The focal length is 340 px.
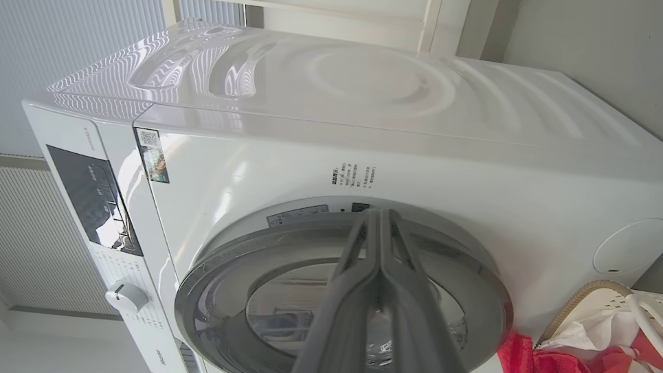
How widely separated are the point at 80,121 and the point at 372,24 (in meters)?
1.089

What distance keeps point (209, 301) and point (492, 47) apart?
1.085 metres

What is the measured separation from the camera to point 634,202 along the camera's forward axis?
0.386 metres

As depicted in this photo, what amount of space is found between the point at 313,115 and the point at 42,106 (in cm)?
29.7

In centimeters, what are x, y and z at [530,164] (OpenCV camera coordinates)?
(23.9, -2.7, 38.1)

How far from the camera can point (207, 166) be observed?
392mm

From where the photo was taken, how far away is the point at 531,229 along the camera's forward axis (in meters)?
0.412

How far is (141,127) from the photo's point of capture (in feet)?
1.253

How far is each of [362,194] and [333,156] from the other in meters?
0.057

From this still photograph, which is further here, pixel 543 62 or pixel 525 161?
pixel 543 62

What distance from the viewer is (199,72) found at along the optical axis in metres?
0.512

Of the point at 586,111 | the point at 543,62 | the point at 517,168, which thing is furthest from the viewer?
the point at 543,62

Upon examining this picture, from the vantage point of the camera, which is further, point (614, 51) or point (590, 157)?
point (614, 51)

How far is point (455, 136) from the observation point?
424 millimetres

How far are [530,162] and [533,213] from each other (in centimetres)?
6.6

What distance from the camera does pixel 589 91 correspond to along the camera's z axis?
640 millimetres

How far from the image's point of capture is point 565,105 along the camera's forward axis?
22.33 inches

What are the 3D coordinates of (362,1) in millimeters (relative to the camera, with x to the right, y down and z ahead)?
(110, -658, 1197)

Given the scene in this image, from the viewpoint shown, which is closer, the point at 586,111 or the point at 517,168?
the point at 517,168

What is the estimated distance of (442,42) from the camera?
126.9cm

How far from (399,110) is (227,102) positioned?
0.747ft

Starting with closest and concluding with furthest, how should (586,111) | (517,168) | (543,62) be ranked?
(517,168) → (586,111) → (543,62)

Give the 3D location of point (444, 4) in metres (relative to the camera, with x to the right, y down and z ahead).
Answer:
(0.411, -0.669, 1.200)
